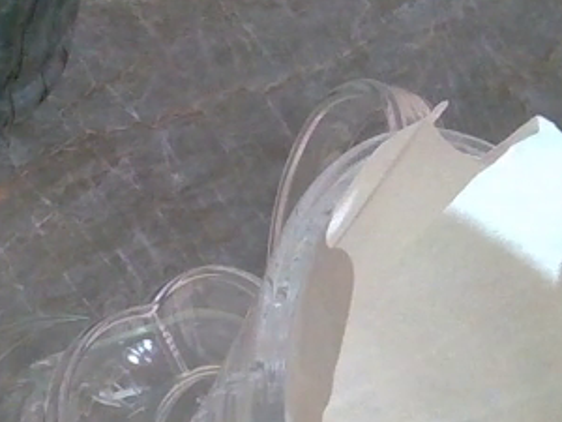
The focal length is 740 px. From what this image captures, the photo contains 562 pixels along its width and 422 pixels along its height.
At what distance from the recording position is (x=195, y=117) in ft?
1.107

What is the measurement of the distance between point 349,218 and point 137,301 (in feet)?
0.628

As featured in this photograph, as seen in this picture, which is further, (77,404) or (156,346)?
(156,346)

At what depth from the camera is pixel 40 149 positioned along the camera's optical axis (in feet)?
0.905

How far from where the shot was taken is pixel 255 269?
33.2 cm

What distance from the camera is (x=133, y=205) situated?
298mm

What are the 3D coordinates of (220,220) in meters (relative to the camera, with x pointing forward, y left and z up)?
(0.327, 0.027, -0.004)

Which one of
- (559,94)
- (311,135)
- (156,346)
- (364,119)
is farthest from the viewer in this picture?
(559,94)

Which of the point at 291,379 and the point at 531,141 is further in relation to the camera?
the point at 531,141

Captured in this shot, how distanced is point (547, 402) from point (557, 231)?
0.121ft

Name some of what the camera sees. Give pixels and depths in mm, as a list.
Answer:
- coffee filter (493, 340): 157 mm

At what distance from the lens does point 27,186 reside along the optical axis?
0.267m

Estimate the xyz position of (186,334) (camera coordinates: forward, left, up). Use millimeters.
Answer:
(294, 38, -50)

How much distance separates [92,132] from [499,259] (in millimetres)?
193

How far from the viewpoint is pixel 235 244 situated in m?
0.329

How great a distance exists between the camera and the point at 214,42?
0.362 metres

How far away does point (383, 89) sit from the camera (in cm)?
44.3
